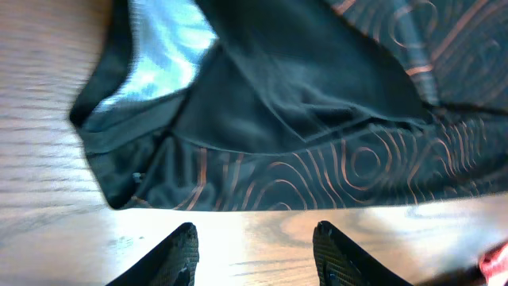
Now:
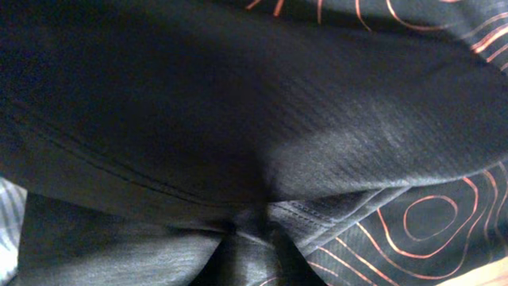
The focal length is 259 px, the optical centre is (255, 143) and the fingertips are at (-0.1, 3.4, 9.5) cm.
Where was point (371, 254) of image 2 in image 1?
[333, 174]
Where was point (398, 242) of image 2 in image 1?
[347, 173]
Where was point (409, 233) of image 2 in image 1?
[354, 168]
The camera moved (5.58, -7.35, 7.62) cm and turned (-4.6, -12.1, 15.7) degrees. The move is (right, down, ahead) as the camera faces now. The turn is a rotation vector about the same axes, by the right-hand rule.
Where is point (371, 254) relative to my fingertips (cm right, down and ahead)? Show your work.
Match in image 1: (333, 174)
Lens distortion: small
Corrected for the turn = (333, 174) rotated by (4.6, 12.1, -15.7) degrees = (400, 123)
Shift in y = 123 - 254 = -131 px
Pixels from centre = 123 - 143 = -20 px
Depth = (focal length × move down - pixels from centre × move ahead) / shift = (259 × (-7.35) - (-20) × 7.62) / (-131) = (-1903.65 - (-152.4)) / (-131) = -1751.25 / (-131) = 13.4 cm
Right of the camera = (x - centre x) × depth / focal length = (371 - 255) × 13.4 / 259 = 6.0 cm
Down from the camera = (y - centre y) × depth / focal length = (254 - 143) × 13.4 / 259 = 5.7 cm
Offset = (right, down, depth) - fingertips = (6.0, 5.7, 13.4) - (-0.1, 3.4, 9.5) = (6.1, 2.3, 3.9) cm
Is that point where the fingertips would close? no
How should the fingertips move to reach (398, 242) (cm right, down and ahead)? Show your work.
Match in image 1: (347, 173)
Lens distortion: small
Corrected for the turn = (347, 173) rotated by (4.6, 12.1, -15.7) degrees = (416, 118)
Shift in y = 118 - 242 = -124 px
Pixels from centre = 118 - 143 = -25 px
Depth = (focal length × move down - pixels from centre × move ahead) / shift = (259 × (-7.35) - (-25) × 7.62) / (-124) = (-1903.65 - (-190.5)) / (-124) = -1713.15 / (-124) = 13.8 cm
Right of the camera = (x - centre x) × depth / focal length = (398 - 255) × 13.8 / 259 = 7.6 cm
Down from the camera = (y - centre y) × depth / focal length = (242 - 143) × 13.8 / 259 = 5.3 cm
Offset = (right, down, depth) - fingertips = (7.6, 5.3, 13.8) - (-0.1, 3.4, 9.5) = (7.7, 1.9, 4.3) cm
Is that point where the fingertips would close? no
